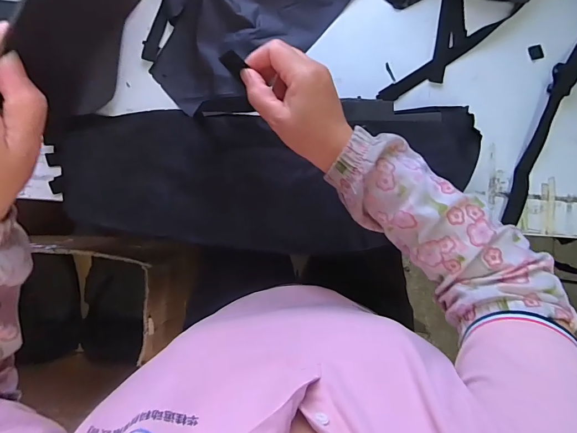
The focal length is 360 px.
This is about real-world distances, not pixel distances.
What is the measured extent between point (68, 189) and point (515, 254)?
580mm

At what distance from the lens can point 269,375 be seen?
0.988 ft

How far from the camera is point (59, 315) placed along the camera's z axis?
1.139 meters

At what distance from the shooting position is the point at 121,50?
527mm

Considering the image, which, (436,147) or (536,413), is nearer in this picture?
(536,413)

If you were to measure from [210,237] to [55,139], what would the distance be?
0.273 meters

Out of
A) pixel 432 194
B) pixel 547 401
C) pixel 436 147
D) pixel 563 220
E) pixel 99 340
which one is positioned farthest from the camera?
pixel 99 340

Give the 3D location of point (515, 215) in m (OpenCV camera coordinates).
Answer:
(0.326, -0.002, 0.513)

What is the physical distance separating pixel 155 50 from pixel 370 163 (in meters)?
0.405

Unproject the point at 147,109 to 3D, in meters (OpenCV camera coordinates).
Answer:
(-0.214, -0.161, 0.540)

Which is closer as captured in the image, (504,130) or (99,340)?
(504,130)

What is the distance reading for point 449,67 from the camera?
522 millimetres

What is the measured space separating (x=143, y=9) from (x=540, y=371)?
63.3 cm

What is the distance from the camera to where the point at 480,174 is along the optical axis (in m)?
0.528

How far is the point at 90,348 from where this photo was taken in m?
1.201

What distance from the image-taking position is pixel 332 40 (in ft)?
1.754

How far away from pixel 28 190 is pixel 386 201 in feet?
1.708

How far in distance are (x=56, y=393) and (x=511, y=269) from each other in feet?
4.340

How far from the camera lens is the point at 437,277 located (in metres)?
0.355

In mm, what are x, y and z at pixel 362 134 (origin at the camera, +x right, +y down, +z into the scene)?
(71, -78, 341)

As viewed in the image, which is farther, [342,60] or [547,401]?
[342,60]

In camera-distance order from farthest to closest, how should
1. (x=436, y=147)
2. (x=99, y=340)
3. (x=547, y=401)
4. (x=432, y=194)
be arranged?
(x=99, y=340) > (x=436, y=147) > (x=432, y=194) > (x=547, y=401)

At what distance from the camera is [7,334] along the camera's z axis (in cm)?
30.0
